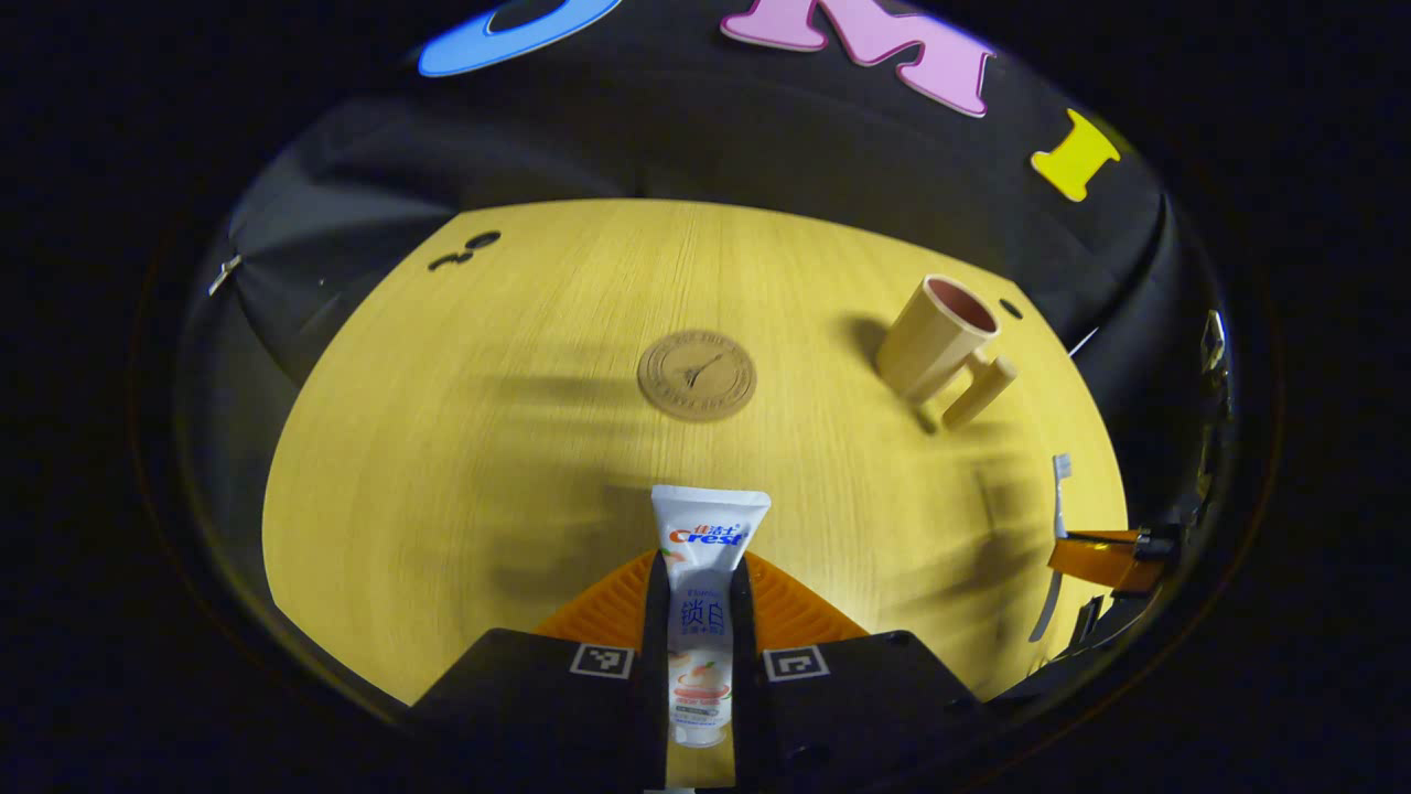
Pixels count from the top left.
closer one? the white toothpaste tube / the round cork coaster Answer: The white toothpaste tube
I'd like to know the distance between the round cork coaster at (698,367) and the beige cup at (943,329). Answer: 186 mm
How wide is the round cork coaster, so I know how far to open the claw? Answer: 90 mm
